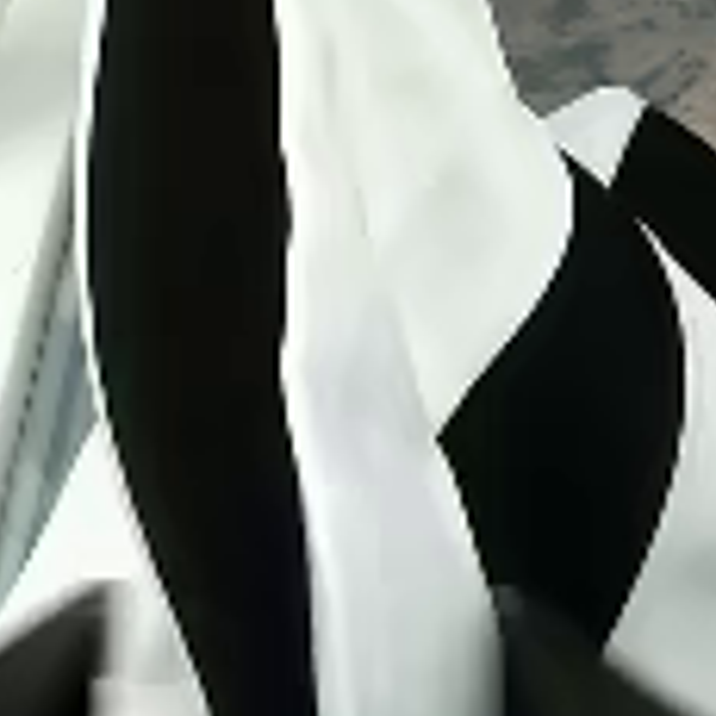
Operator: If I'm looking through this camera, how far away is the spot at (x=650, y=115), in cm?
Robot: Looks like 52.2 cm.
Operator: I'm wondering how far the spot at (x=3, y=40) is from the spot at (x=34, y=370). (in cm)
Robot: It's about 29.7 cm.
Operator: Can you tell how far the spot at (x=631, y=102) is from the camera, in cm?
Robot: About 52.4 cm from the camera.
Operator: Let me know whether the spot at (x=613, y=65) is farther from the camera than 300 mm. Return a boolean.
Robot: True
